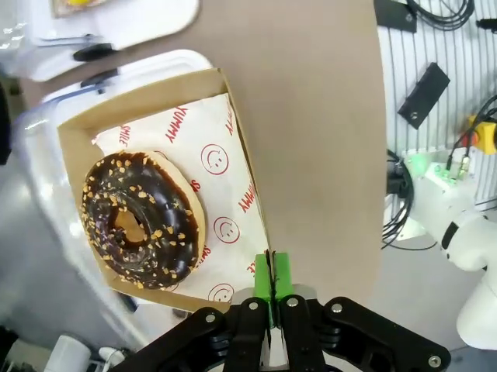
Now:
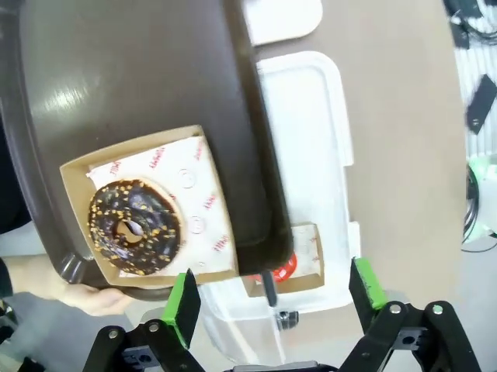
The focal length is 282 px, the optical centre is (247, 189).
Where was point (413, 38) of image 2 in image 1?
[321, 24]
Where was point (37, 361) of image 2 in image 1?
[10, 329]
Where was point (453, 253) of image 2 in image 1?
[369, 259]
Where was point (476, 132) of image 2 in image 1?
[416, 126]
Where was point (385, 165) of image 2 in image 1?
[277, 168]
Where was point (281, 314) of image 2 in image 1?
hidden
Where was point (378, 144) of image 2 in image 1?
[268, 146]
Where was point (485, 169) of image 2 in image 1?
[425, 167]
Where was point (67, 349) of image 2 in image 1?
[36, 318]
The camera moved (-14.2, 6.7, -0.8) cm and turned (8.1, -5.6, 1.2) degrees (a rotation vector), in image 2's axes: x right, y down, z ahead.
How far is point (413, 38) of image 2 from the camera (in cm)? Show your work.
Same point in image 1: (321, 24)
Lens distortion: too large to triangulate
Depth ~ 35.8 cm
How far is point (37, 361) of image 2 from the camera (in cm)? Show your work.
Same point in image 1: (10, 329)
Lens distortion: too large to triangulate
Depth ~ 242.8 cm
